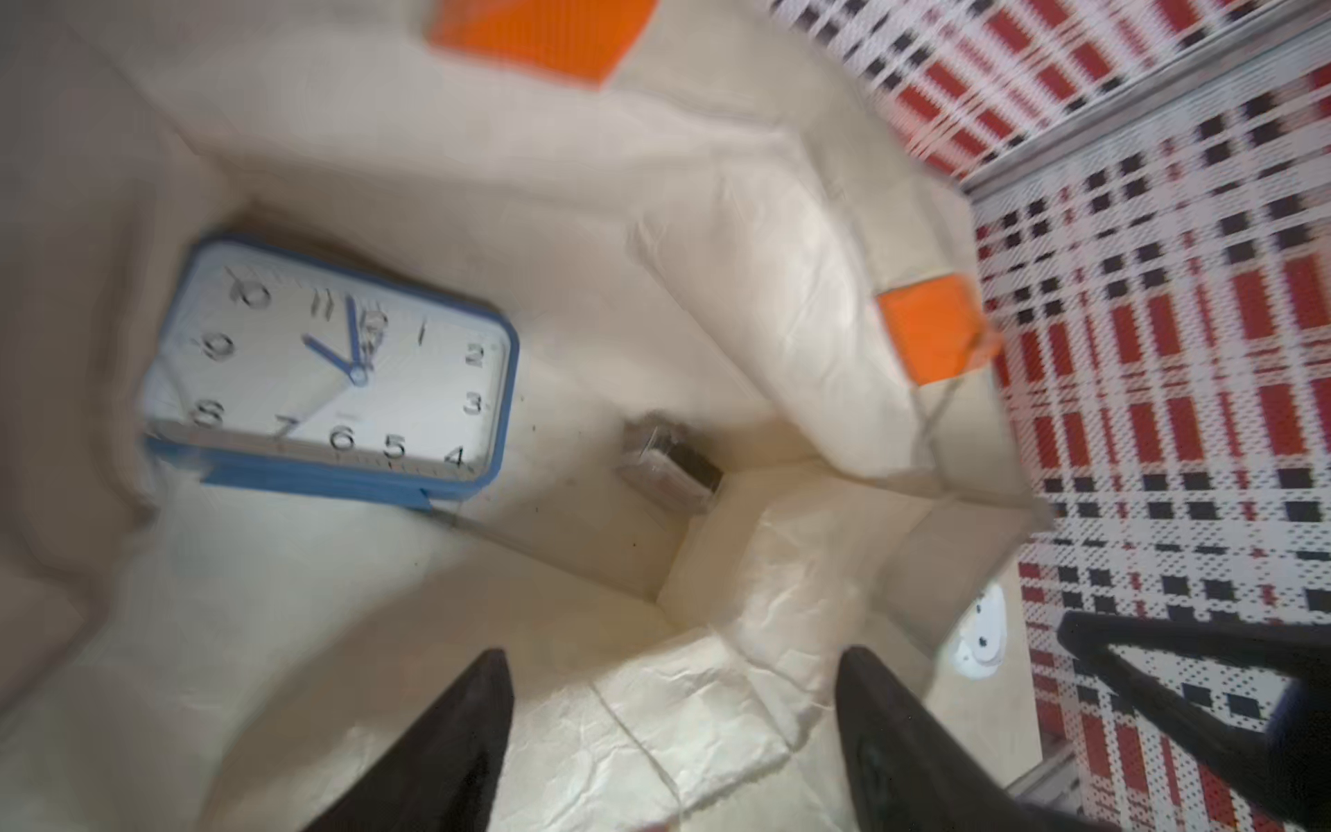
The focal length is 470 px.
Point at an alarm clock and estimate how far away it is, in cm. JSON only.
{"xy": [330, 367], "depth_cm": 23.2}
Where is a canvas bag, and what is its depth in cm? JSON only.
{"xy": [719, 287], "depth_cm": 20.7}
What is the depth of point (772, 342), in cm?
20.3
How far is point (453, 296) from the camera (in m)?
0.264
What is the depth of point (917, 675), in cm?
15.8
